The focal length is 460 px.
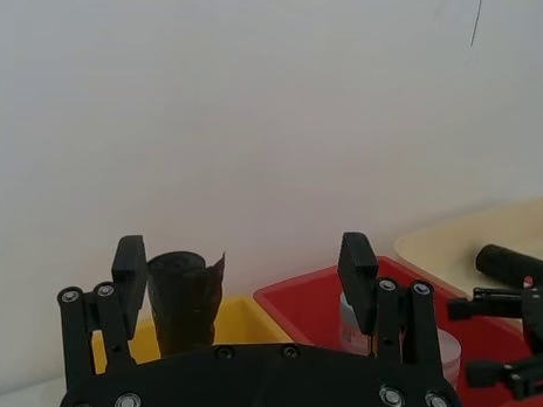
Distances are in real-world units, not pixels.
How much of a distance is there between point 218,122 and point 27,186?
0.661 feet

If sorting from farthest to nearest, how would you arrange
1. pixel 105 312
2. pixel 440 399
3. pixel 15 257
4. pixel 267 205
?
1. pixel 267 205
2. pixel 15 257
3. pixel 105 312
4. pixel 440 399

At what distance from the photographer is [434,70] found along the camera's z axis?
24.40 inches

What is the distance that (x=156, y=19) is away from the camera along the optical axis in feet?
1.431

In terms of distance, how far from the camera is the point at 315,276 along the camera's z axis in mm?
525

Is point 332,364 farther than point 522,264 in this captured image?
No

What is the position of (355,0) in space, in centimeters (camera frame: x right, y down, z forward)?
(9.5, -23.3, 53.6)

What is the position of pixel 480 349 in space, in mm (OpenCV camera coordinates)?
(195, 136, 443)

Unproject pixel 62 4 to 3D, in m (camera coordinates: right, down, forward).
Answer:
(-0.185, -0.177, 0.395)

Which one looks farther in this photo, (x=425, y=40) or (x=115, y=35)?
(x=425, y=40)

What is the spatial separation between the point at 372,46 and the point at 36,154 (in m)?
0.398

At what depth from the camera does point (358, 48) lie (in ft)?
1.823

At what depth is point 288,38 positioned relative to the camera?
0.508 metres

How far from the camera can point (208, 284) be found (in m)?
0.346

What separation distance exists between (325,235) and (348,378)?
50.2 cm

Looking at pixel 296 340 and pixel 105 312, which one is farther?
pixel 296 340

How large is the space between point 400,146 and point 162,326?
1.353 feet

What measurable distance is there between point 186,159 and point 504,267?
1.404ft

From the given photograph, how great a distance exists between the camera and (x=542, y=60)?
2.317 ft

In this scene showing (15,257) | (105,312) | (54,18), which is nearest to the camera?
(105,312)

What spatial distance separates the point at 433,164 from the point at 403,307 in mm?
554

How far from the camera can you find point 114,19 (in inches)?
16.46

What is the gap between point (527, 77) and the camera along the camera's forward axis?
2.301 ft
